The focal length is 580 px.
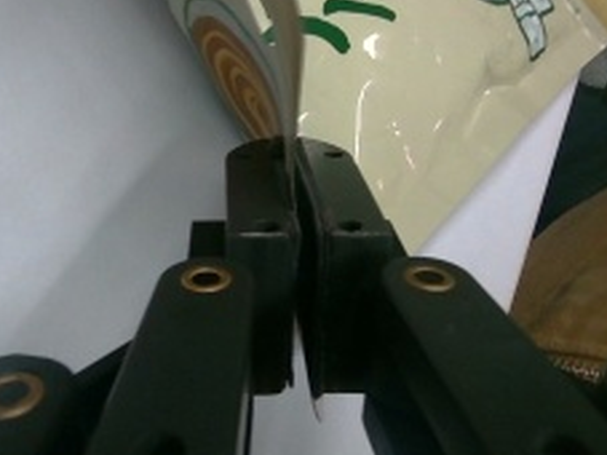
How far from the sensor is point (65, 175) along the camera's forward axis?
3.82 inches

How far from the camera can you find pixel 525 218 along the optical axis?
0.155 metres

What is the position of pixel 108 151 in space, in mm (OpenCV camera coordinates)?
(-36, -14, 102)

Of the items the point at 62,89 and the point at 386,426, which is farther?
the point at 62,89

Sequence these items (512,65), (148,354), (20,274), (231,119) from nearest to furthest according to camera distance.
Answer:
1. (148,354)
2. (20,274)
3. (231,119)
4. (512,65)

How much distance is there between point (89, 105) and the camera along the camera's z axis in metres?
0.103

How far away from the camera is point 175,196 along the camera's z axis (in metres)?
0.107

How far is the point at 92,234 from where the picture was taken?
9.7cm

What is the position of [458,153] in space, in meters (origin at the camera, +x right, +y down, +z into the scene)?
(0.037, -0.018, 0.146)

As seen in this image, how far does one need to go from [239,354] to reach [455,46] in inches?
4.22

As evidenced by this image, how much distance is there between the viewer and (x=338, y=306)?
82mm

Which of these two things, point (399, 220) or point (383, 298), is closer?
point (383, 298)

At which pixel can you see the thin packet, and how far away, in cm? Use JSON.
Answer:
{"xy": [429, 44], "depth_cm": 13.7}

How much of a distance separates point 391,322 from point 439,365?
0.012 metres

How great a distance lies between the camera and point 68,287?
0.304 ft

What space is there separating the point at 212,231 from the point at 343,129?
0.150 feet

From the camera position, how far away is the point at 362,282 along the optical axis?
82mm
